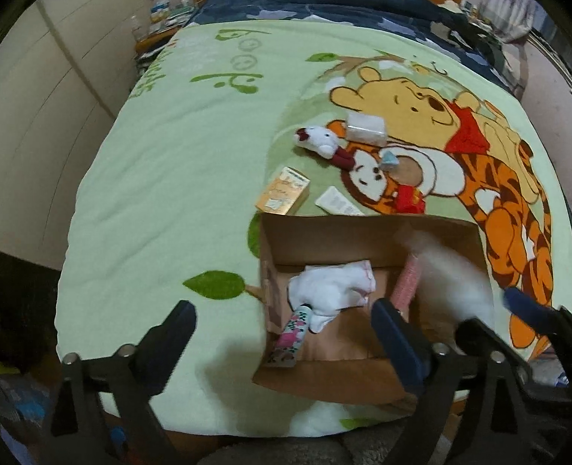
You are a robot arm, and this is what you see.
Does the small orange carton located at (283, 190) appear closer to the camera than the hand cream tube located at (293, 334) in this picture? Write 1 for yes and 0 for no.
0

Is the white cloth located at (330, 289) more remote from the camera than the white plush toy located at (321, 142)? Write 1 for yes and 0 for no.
0

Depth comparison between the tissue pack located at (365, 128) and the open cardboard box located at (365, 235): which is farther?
the tissue pack

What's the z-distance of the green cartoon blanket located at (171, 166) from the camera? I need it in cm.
37.9cm

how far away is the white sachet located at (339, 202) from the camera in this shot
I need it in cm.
35.5cm

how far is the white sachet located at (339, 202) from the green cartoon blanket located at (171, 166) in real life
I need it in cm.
30.8cm

